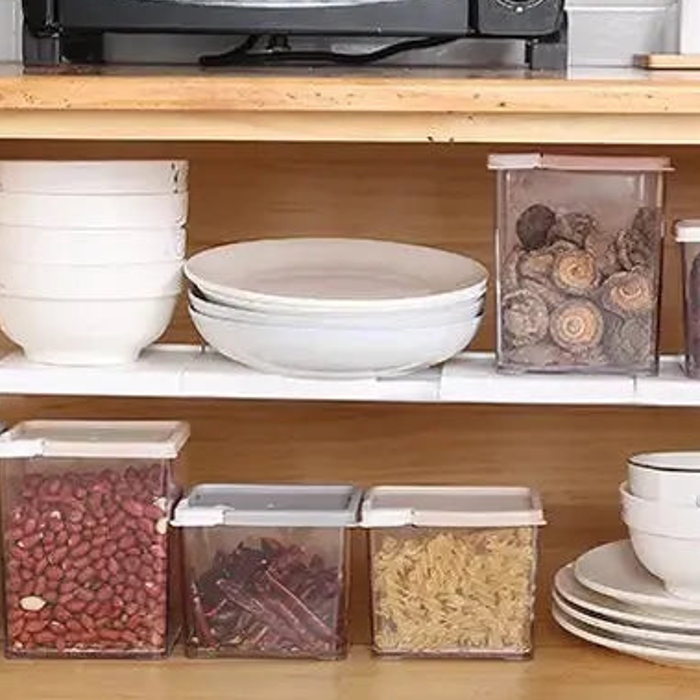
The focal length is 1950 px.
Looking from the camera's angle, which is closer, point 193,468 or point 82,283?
point 82,283

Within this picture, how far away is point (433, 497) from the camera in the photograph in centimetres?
151

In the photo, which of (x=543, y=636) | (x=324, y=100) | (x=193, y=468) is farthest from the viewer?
(x=193, y=468)

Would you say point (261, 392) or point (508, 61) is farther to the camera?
point (508, 61)

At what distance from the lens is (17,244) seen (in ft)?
4.79

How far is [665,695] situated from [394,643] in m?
0.21

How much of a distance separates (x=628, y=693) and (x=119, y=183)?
525 mm

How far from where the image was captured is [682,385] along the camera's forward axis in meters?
1.41

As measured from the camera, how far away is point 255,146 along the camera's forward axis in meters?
1.82

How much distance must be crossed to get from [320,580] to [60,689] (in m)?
0.21

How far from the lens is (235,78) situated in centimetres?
131

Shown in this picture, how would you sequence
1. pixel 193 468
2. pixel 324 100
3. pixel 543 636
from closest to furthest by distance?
1. pixel 324 100
2. pixel 543 636
3. pixel 193 468

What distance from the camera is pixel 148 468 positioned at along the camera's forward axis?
148 centimetres

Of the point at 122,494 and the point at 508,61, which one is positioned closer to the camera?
the point at 122,494

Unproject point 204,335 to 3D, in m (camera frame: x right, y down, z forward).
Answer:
(-0.11, -0.01, 1.46)

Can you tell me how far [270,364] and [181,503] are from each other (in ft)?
0.45

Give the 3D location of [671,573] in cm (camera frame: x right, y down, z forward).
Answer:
(24, 17, 147)

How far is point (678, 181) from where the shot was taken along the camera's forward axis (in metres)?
1.78

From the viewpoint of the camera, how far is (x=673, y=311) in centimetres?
181

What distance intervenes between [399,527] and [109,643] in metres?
0.23

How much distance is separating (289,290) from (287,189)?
0.29 m

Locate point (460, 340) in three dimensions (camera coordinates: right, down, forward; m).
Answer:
(0.08, -0.01, 1.45)

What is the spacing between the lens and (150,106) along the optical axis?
1.30 metres
